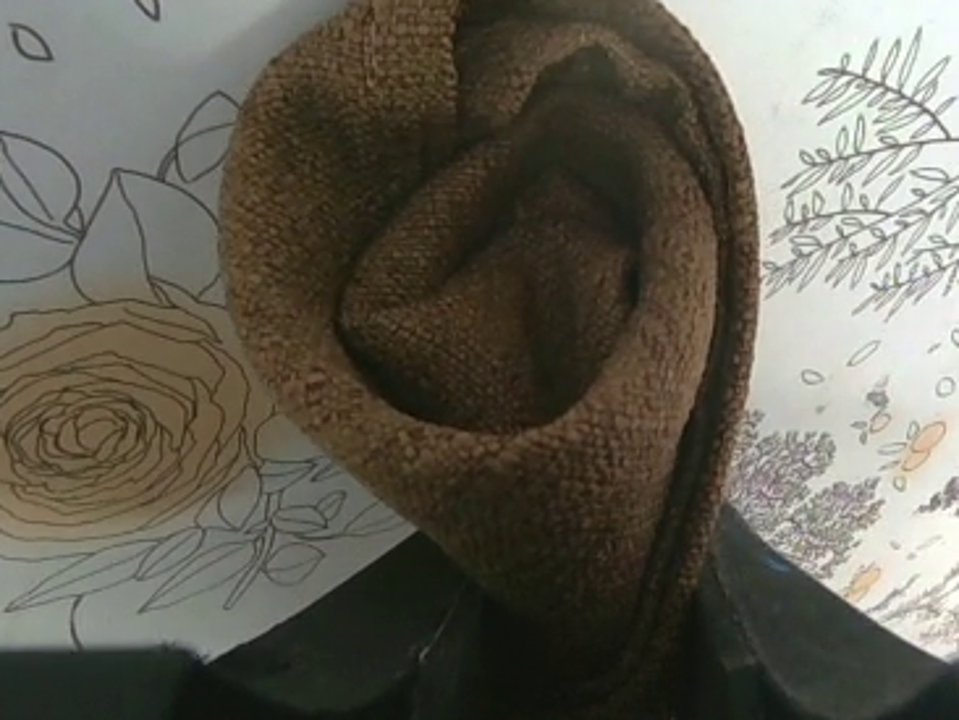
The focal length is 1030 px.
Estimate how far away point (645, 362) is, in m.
0.097
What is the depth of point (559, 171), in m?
0.108
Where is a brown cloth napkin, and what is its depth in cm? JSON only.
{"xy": [496, 242], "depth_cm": 10.7}
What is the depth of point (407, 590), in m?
0.091
